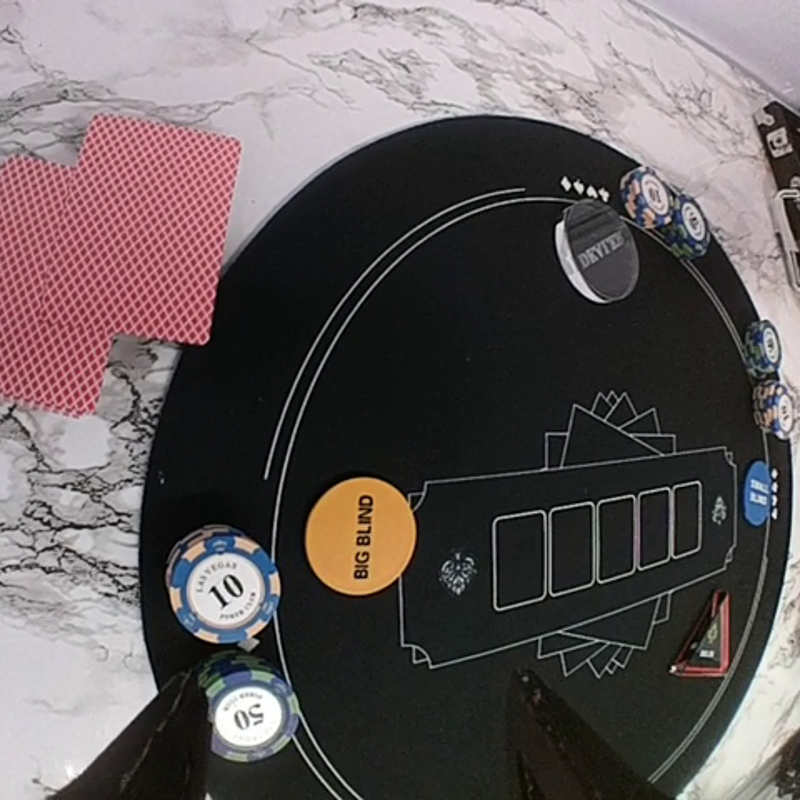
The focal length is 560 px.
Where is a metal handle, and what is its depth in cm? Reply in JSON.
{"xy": [779, 209], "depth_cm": 39.9}
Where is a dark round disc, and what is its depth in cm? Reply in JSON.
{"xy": [404, 340], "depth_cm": 24.4}
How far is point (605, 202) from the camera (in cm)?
30.3
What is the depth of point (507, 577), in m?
0.256
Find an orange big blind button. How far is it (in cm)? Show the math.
Pixel: (360, 525)
Edges: (360, 479), (360, 594)
Apparent size = 594 - 479 = 115 px
Physical size ≈ 4.8 cm
Depth = focal length × physical size / apparent size = 560 × 4.8 / 115 = 23.4 cm
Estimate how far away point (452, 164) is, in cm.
26.2
